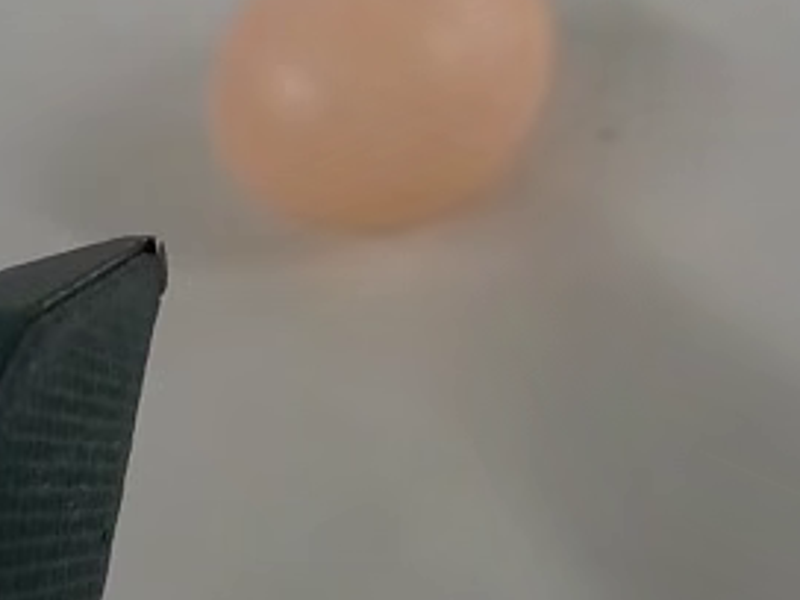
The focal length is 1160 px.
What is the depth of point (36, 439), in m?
0.073
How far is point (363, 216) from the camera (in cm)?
14.8
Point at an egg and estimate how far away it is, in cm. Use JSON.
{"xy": [386, 66], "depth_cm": 14.3}
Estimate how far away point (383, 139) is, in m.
0.143
